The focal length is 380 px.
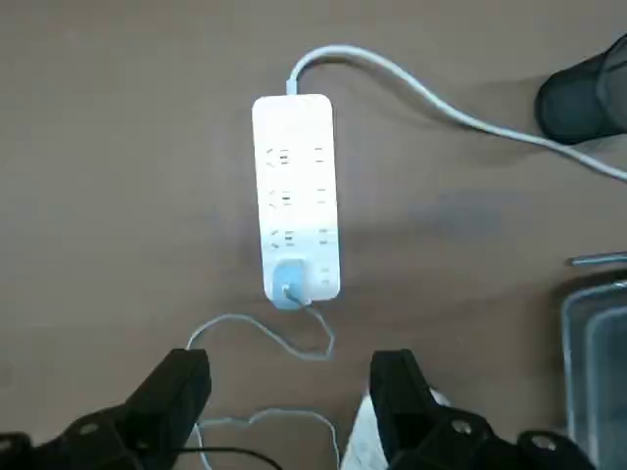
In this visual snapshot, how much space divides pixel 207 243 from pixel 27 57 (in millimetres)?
257

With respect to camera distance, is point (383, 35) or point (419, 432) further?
point (383, 35)

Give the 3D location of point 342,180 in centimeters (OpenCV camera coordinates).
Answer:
(2.7, -6.2, 40.4)

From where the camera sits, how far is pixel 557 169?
1.353ft

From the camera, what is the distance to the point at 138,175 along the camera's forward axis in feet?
1.30

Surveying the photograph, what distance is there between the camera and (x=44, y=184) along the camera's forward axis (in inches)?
15.54

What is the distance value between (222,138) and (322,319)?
223 millimetres

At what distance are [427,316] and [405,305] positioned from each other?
30mm

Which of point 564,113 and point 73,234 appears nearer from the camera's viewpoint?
point 564,113

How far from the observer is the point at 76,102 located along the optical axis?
385mm

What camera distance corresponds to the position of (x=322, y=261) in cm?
39.2

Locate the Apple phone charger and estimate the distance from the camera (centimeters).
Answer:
[290,284], 37.5 centimeters

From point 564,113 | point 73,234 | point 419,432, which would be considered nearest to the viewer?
point 419,432

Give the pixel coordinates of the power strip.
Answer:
(294, 196)

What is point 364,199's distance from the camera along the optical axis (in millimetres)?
407

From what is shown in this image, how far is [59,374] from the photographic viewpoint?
0.42 m

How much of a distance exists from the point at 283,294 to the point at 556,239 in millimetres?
311

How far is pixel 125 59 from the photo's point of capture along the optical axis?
1.253 ft

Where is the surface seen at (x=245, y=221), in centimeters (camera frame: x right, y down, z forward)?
(-7.6, -1.9, 40.6)
